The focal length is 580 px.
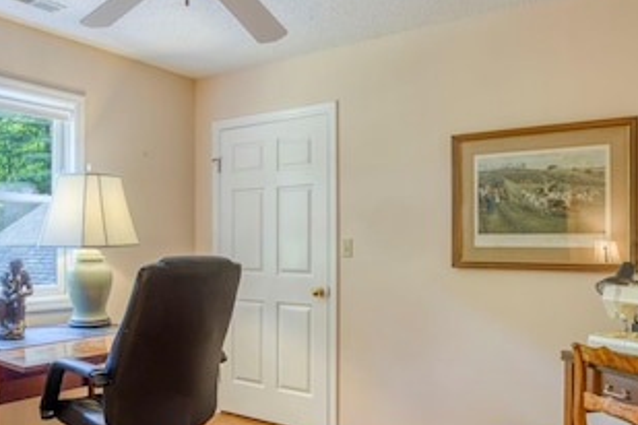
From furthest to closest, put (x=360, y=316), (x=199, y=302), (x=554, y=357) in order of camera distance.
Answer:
(x=360, y=316)
(x=554, y=357)
(x=199, y=302)

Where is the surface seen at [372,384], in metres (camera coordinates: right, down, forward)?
(0.30, 0.99, 3.26)

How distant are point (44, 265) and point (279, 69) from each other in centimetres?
187

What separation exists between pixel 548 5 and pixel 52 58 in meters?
2.61

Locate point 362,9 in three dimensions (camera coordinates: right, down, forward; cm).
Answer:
(21, -99, 296)

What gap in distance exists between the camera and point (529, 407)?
2.78 m

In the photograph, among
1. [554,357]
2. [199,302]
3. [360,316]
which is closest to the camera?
[199,302]

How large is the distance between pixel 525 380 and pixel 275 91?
88.8 inches

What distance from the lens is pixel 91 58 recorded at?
347 cm

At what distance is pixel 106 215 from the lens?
115 inches

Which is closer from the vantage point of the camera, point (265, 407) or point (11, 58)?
point (11, 58)

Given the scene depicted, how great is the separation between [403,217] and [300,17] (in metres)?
1.19

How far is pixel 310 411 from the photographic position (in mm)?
3474

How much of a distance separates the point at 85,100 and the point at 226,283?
1.90 meters

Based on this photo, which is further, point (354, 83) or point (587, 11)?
point (354, 83)

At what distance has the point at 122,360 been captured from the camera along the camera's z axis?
194cm

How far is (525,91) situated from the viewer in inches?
115

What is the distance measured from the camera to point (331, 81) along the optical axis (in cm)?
353

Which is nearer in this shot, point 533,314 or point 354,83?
point 533,314

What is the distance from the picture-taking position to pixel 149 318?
76.1 inches

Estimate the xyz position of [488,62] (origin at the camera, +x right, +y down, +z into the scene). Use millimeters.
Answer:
(844, -742, 3035)

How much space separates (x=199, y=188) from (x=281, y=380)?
1.47m

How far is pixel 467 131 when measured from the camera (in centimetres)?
306
